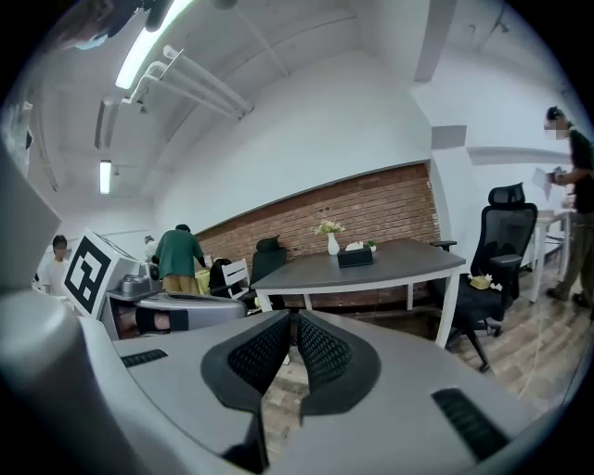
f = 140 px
Estimate the distance that separates the surface at x=176, y=187 and the surface at x=205, y=209. In centimetres, please. Roughly is fine. Leave out the unit. 124
Now find how far the surface at x=393, y=311 is from the surface at x=229, y=160. In centimetres, please. Roughly is fine. Leave out the unit. 268
whats closer to the camera the surface at x=176, y=187 or the surface at x=320, y=178 surface at x=320, y=178
I want to know how far the surface at x=393, y=311 is from the camera. In centimetres, please. Roughly is fine. Leave out the unit. 120
How far from the camera would you say the surface at x=229, y=160 is? In centimetres, please. Roughly is fine. Leave out the unit. 164
Say whether the surface at x=216, y=141 is located less than 100cm from the camera that shot this. (yes/no) No
what is distance of the surface at x=258, y=257 to the camera
In centimetres, please. Roughly is fine. Leave out the unit. 155
